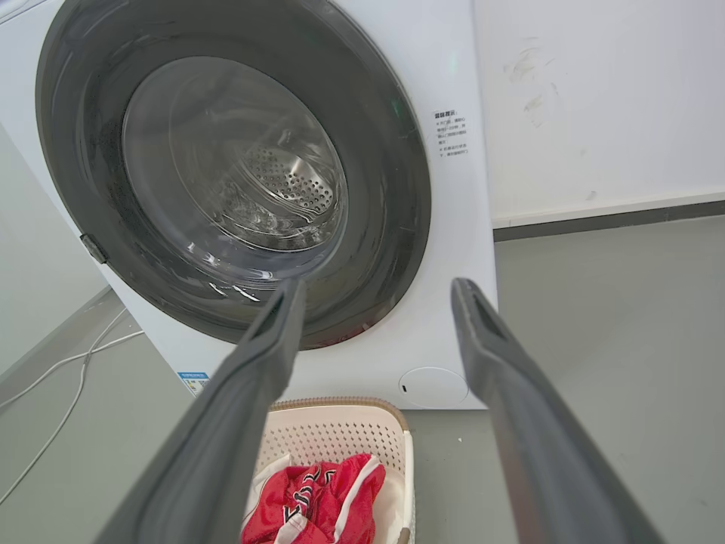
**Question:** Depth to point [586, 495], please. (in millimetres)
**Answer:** about 55mm

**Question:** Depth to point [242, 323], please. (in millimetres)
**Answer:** about 573mm

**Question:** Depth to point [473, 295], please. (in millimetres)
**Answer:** about 100mm

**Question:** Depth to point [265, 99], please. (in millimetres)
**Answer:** about 441mm

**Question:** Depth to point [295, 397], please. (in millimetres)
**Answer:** about 707mm

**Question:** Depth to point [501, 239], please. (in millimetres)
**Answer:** about 1094mm

